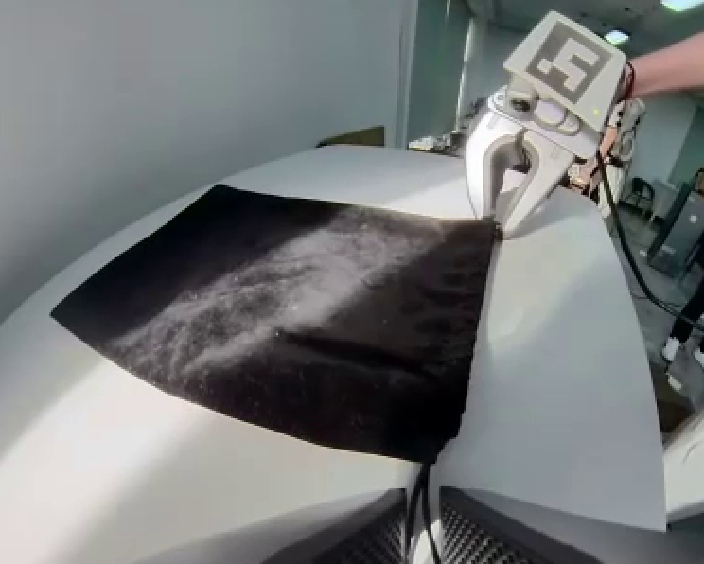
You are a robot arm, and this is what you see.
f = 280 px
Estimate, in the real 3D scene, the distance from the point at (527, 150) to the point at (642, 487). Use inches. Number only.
11.2
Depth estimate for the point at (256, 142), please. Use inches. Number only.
28.8
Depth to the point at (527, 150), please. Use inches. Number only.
9.2
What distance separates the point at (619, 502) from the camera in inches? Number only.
2.7
